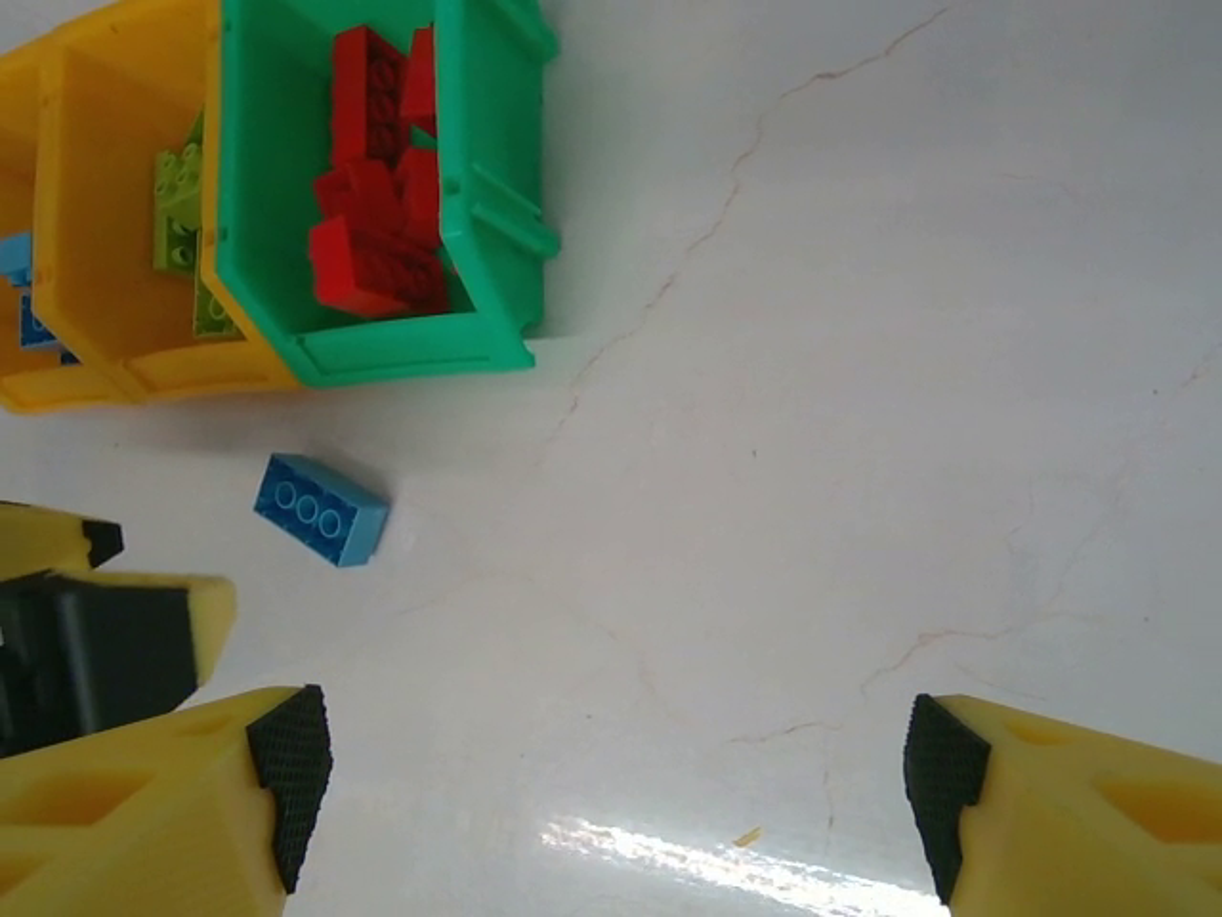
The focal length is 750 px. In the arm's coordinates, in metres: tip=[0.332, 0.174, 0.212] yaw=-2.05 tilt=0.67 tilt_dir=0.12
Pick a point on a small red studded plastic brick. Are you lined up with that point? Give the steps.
Small red studded plastic brick: pixel (367, 65)
Going straight down, the gripper lands at: (837, 584)
Gap right in the image ~ -0.196 m
Gap up in the image ~ 0.227 m
Image right, in the arm's axes = (cos(yaw), sin(yaw)) = (cos(-2.05), sin(-2.05)) = (-0.461, -0.887)
Image up, in the arm's axes = (-sin(yaw), cos(yaw)) = (0.887, -0.461)
Move = gap right * image right + gap up * image up = -0.196 * (-0.461, -0.887) + 0.227 * (0.887, -0.461) = (0.292, 0.069) m
New position = tip + move = (0.332, 0.174) + (0.292, 0.069) = (0.624, 0.243) m
Distance to move = sqrt(0.292**2 + 0.069**2) = 0.300 m
Lined up (within 0.02 m)? 0.300 >= 0.02, so no
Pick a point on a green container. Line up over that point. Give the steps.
Green container: pixel (493, 42)
Going straight down, the gripper lands at: (837, 584)
Gap right in the image ~ -0.117 m
Gap up in the image ~ 0.208 m
Image right, in the arm's axes = (cos(yaw), sin(yaw)) = (cos(-2.05), sin(-2.05)) = (-0.461, -0.887)
Image up, in the arm's axes = (-sin(yaw), cos(yaw)) = (0.887, -0.461)
Move = gap right * image right + gap up * image up = -0.117 * (-0.461, -0.887) + 0.208 * (0.887, -0.461) = (0.238, 0.008) m
New position = tip + move = (0.332, 0.174) + (0.238, 0.008) = (0.570, 0.182) m
Distance to move = sqrt(0.238**2 + 0.008**2) = 0.238 m
Lined up before moving (within 0.02 m)? 0.238 >= 0.02, so no
